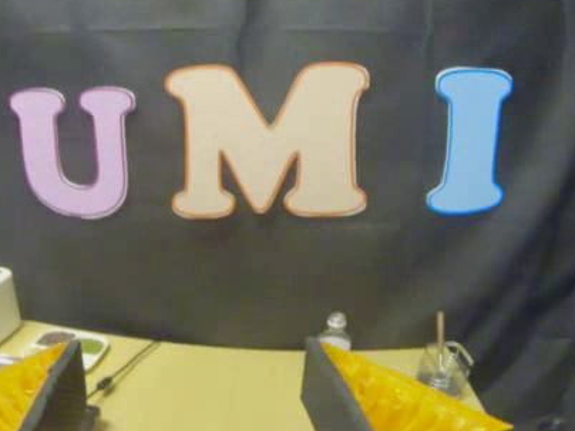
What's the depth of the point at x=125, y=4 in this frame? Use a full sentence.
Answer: The distance from the camera to the point at x=125, y=4 is 746 mm.
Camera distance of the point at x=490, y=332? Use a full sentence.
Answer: The depth of the point at x=490, y=332 is 950 mm.
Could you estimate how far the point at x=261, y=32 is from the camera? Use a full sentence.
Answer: The distance between the camera and the point at x=261, y=32 comes out to 763 mm.
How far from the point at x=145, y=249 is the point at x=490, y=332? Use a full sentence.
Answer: The direct distance between the point at x=490, y=332 and the point at x=145, y=249 works out to 794 mm.
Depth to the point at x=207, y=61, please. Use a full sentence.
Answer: The point at x=207, y=61 sits 779 mm from the camera.
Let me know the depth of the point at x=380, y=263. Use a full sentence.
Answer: The distance between the lens and the point at x=380, y=263 is 896 mm.
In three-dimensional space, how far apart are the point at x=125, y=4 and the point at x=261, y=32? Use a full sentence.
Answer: From the point at x=125, y=4 to the point at x=261, y=32 it is 276 mm.
